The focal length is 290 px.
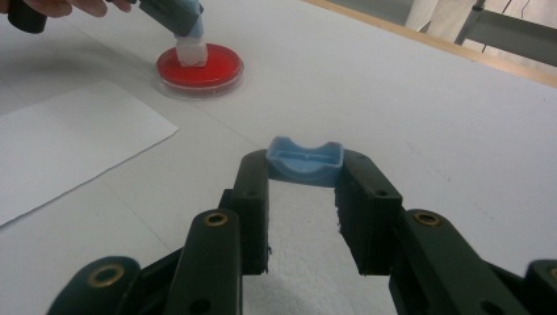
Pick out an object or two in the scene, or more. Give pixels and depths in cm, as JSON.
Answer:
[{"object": "cap", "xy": [304, 160], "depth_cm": 8.4}, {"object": "white paper sheet", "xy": [59, 143], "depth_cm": 19.7}]

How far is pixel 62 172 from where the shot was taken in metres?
0.18

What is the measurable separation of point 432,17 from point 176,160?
263.3 cm

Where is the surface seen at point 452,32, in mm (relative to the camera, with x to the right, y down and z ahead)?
(1292, -925, 2096)

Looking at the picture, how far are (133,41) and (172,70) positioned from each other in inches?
3.97

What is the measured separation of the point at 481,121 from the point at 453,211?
12.4 centimetres

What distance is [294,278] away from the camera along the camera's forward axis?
0.15 m

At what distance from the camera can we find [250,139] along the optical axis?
21.8cm

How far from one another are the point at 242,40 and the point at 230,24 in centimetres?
4.7

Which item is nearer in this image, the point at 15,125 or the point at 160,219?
the point at 160,219

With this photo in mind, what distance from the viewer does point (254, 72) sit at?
28.6 centimetres

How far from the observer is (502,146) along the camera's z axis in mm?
238

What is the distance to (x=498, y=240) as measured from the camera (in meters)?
0.17

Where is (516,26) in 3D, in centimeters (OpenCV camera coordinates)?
(107.8, -58.8, 128.0)

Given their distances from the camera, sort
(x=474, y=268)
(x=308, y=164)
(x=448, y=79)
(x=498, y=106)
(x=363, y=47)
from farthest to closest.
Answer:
1. (x=363, y=47)
2. (x=448, y=79)
3. (x=498, y=106)
4. (x=308, y=164)
5. (x=474, y=268)

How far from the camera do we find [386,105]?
0.27 m

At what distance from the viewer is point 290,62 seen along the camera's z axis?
307 millimetres

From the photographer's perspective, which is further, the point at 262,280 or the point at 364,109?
the point at 364,109
